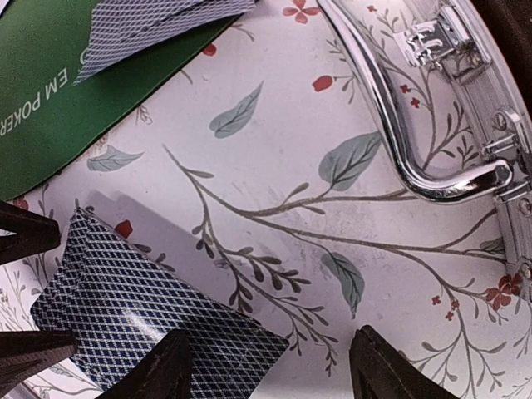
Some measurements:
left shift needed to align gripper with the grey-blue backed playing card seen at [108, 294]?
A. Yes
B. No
A. Yes
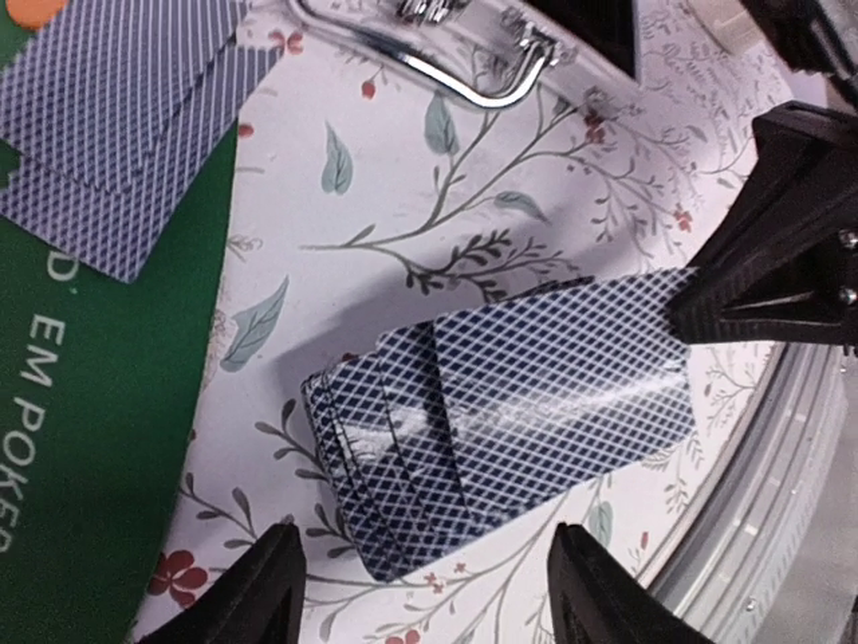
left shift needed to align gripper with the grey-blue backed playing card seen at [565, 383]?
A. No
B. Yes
A. No
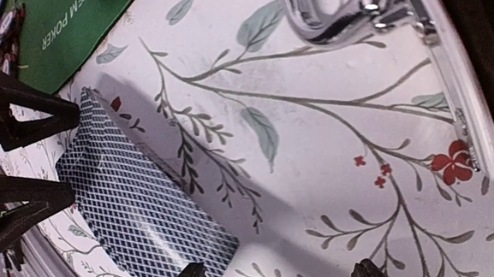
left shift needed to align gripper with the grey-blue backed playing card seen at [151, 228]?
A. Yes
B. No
A. Yes
